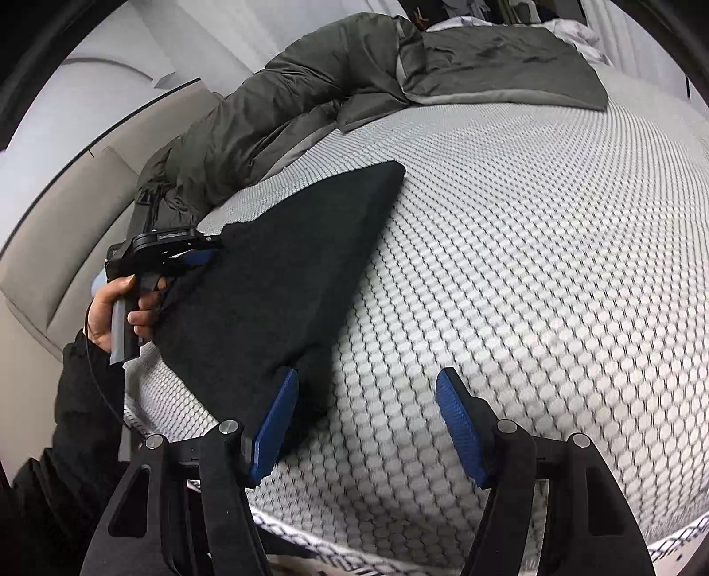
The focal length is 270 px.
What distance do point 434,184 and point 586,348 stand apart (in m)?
0.246

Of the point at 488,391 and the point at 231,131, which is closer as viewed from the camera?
the point at 488,391

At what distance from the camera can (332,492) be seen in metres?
0.144

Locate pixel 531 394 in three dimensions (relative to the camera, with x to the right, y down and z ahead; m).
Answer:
(0.098, 0.054, 0.131)

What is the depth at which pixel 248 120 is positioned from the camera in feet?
1.897

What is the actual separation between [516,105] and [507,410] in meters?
0.525

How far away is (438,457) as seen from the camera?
13.4cm

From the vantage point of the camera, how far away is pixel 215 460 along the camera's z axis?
0.203 feet

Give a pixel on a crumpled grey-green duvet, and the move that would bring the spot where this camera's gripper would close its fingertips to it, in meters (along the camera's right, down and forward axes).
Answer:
[355, 89], offset (-0.024, -0.631, 0.465)

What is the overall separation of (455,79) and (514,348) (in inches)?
24.71

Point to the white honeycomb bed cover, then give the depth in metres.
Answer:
[532, 266], 0.182 metres

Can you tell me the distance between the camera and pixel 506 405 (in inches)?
5.27

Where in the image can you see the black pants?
(284, 284)

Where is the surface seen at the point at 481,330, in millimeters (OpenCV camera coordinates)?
(80, 20, 172)

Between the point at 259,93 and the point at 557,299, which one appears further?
the point at 259,93

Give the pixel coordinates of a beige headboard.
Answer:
[67,266]

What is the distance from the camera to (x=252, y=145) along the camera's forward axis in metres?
0.609

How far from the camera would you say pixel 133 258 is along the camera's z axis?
22.3 centimetres

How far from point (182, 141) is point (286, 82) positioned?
39.6cm

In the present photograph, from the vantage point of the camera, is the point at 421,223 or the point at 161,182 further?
the point at 161,182

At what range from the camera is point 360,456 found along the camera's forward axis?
15.3 centimetres
